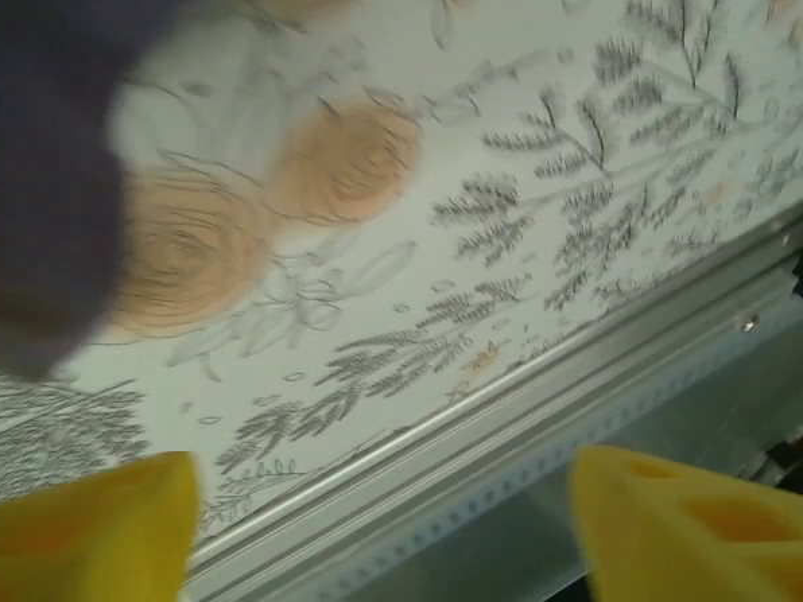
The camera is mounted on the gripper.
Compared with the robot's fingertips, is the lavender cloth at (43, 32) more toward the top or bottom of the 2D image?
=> top
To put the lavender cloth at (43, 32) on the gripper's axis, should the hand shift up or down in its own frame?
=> up
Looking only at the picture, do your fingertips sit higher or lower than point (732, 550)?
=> higher
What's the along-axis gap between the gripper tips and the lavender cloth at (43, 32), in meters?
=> 0.009 meters
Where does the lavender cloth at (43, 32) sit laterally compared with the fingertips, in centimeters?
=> 4.7 centimeters left
